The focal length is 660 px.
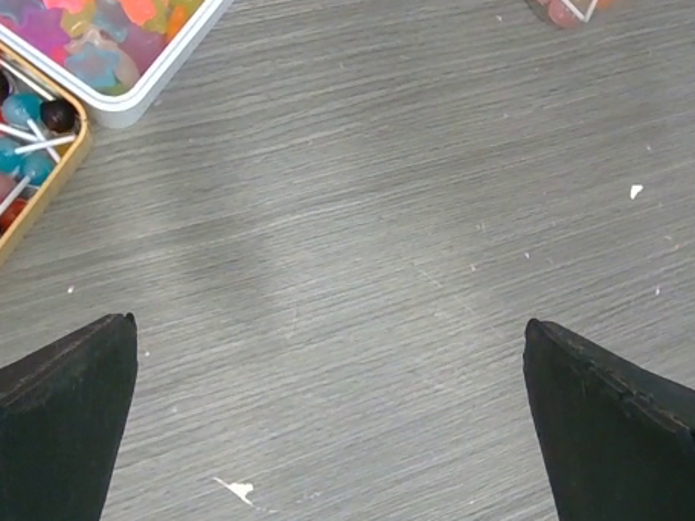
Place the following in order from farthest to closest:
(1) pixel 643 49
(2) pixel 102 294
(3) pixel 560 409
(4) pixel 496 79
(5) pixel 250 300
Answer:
(1) pixel 643 49, (4) pixel 496 79, (5) pixel 250 300, (2) pixel 102 294, (3) pixel 560 409

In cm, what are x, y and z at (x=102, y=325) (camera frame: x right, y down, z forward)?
(-4.9, 1.3, 13.2)

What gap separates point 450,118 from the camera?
0.35m

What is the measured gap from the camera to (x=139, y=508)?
31.3 centimetres

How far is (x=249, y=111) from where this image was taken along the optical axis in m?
0.32

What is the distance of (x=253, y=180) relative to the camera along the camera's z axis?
0.32 m

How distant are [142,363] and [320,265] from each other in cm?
9.8

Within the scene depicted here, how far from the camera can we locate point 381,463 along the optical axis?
35.1 centimetres

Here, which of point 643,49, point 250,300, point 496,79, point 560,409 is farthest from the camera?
point 643,49

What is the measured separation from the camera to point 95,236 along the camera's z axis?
0.30 meters

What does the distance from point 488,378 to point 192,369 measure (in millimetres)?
162

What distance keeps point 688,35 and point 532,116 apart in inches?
4.83

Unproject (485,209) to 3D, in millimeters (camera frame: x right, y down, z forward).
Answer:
(76, -28, 362)

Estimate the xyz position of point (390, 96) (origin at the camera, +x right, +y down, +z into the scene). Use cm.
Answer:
(2.2, -8.5, 34.2)

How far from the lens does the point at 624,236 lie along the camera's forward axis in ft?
1.29

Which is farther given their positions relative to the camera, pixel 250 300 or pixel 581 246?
pixel 581 246

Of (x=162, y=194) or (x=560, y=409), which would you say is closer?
(x=560, y=409)

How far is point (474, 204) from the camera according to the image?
0.36 metres

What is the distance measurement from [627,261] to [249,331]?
0.750ft

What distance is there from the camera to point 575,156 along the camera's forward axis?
37.9cm

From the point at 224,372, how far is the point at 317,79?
0.499 feet

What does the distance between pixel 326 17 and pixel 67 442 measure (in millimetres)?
269

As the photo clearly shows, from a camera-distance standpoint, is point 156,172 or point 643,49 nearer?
point 156,172
